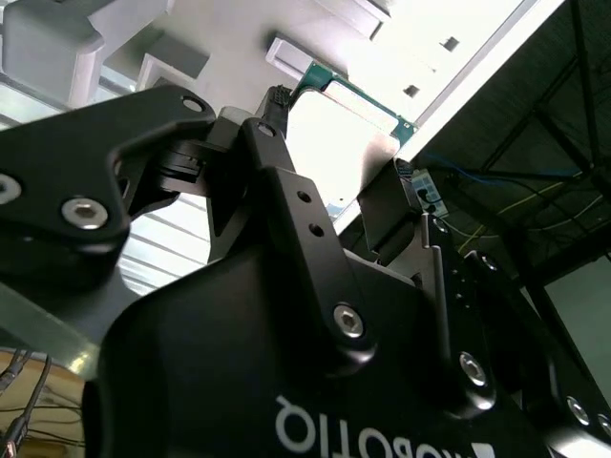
Compared with pixel (x=579, y=308), is pixel (x=252, y=336) farther from the camera? (Y/N)
=> N
Quick one: depth of pixel (x=476, y=423)?
=> 7.6cm
If I'm looking through this camera, how far away is pixel (x=410, y=233)?
=> 13.4cm
Give me the range from the camera to pixel (x=373, y=212).
=> 16.1cm
Work out whether pixel (x=439, y=37) or pixel (x=340, y=188) is the more distant one.
=> pixel (x=439, y=37)
Kindly provide the distance between pixel (x=410, y=233) and pixel (x=340, y=188).
=> 4.6cm
